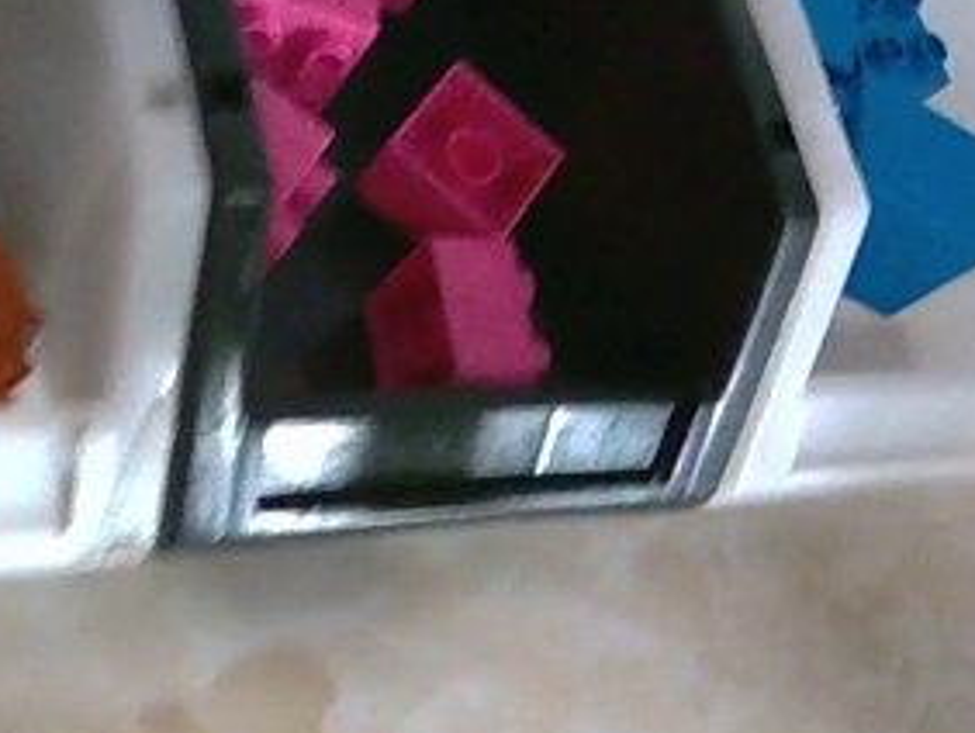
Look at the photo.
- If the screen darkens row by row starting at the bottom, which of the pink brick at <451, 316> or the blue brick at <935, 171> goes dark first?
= the pink brick
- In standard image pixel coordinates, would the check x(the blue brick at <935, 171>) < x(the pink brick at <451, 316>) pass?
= no
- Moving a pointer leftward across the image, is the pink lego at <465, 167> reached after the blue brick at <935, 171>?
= yes
